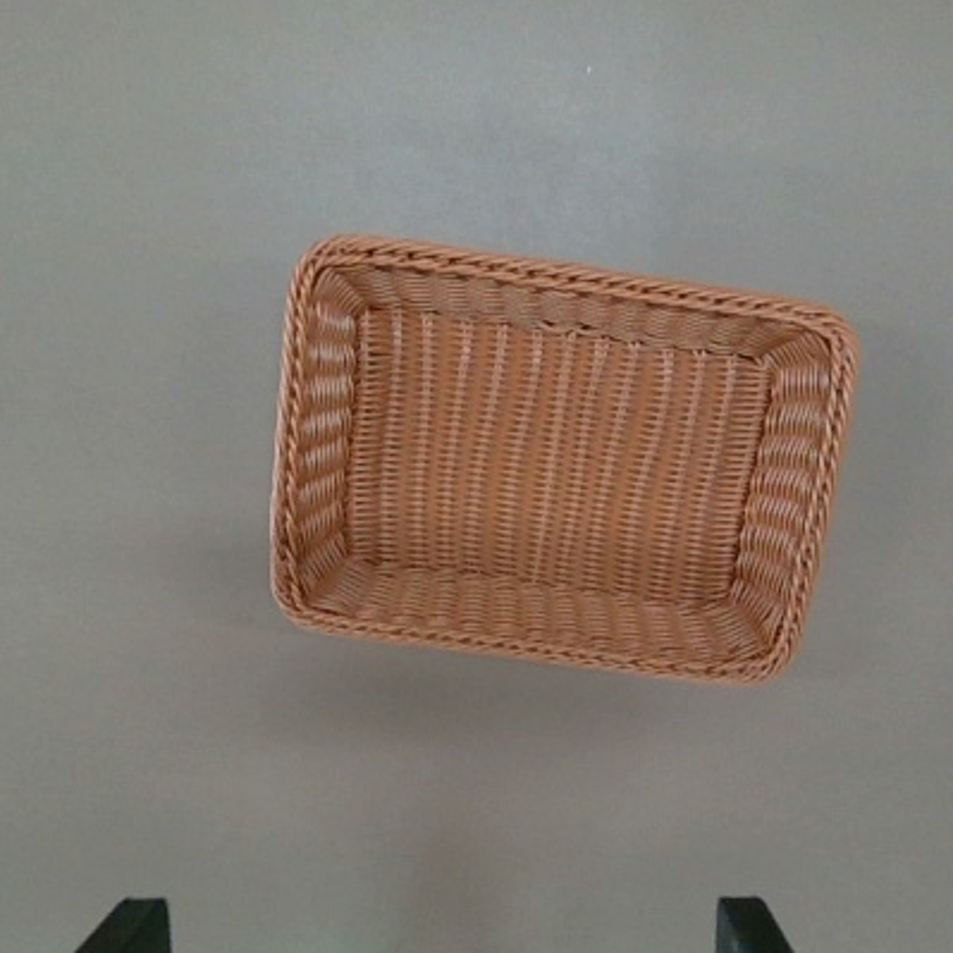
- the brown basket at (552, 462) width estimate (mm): 238
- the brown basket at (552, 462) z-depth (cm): 62
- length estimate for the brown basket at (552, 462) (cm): 34
